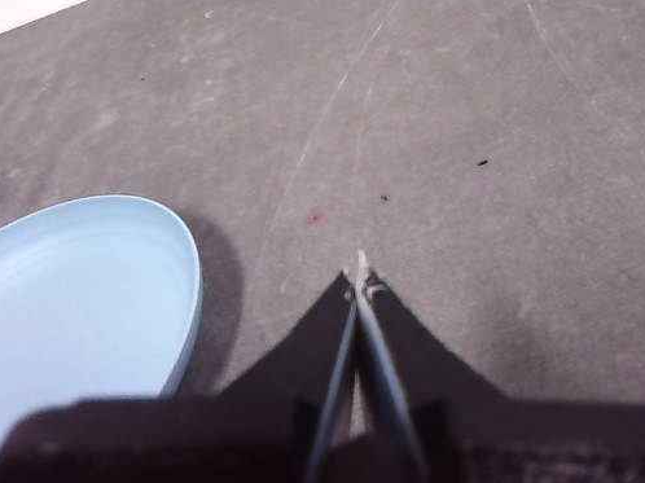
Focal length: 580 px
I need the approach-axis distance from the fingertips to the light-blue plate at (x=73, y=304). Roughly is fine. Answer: The along-axis distance from the fingertips to the light-blue plate at (x=73, y=304) works out to 14 cm.
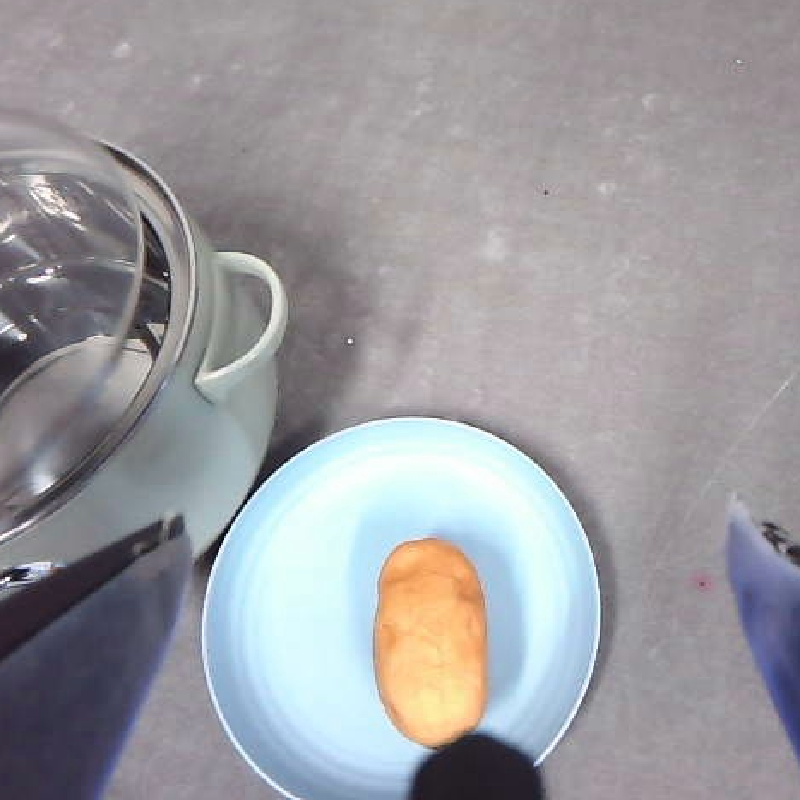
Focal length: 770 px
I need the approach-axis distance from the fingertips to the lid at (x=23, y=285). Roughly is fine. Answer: The along-axis distance from the fingertips to the lid at (x=23, y=285) works out to 33 cm.
